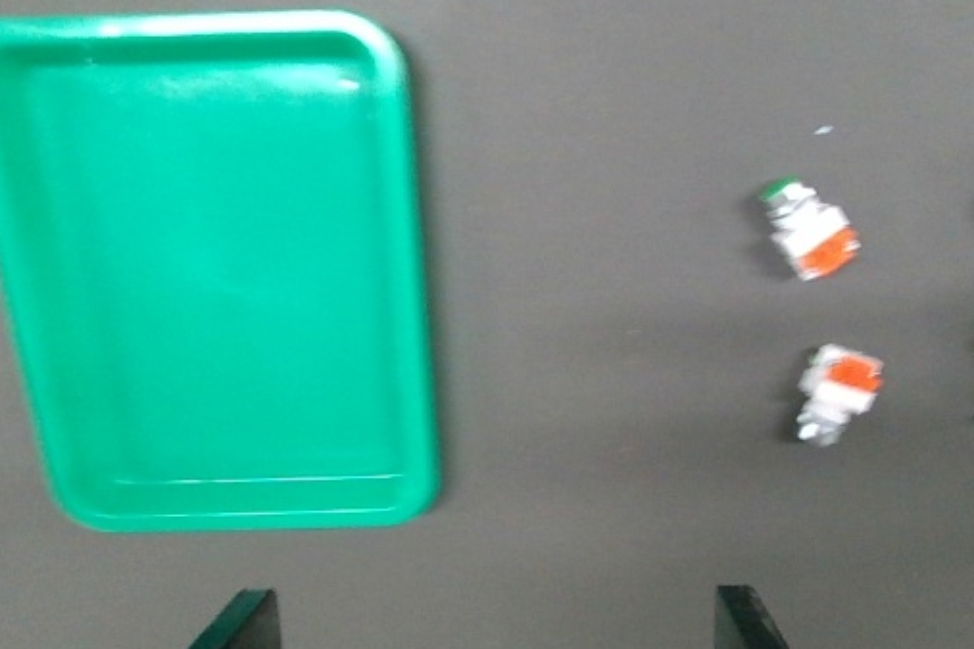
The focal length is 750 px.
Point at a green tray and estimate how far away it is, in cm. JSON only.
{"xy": [198, 198], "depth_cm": 47.9}
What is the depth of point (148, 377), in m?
0.513
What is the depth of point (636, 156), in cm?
47.4
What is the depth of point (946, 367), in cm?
51.5
